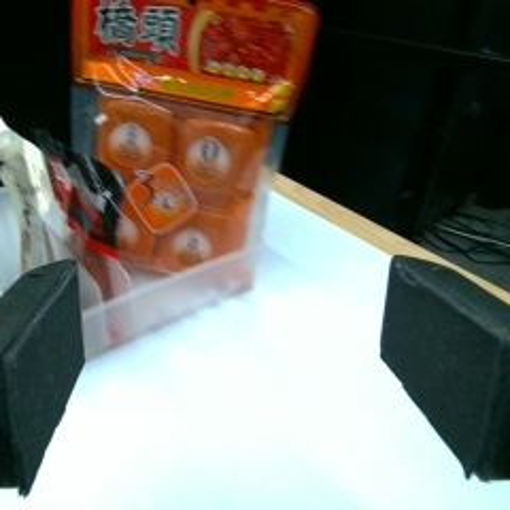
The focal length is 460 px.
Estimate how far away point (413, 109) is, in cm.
151.5
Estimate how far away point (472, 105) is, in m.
1.449
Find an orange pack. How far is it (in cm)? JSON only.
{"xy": [190, 66], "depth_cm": 36.7}
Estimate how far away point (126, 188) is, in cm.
40.5
